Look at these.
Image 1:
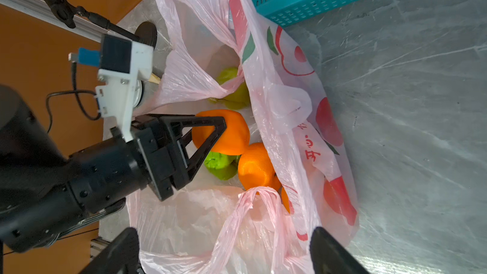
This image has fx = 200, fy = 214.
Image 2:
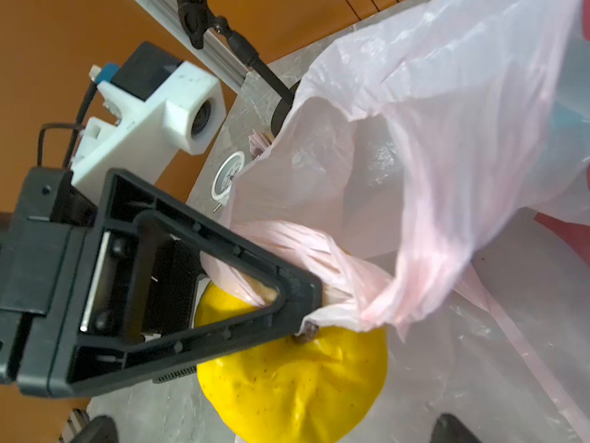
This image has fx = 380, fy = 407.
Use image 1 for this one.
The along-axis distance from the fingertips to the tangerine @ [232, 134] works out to 15 centimetres.
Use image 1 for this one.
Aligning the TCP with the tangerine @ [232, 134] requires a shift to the right.
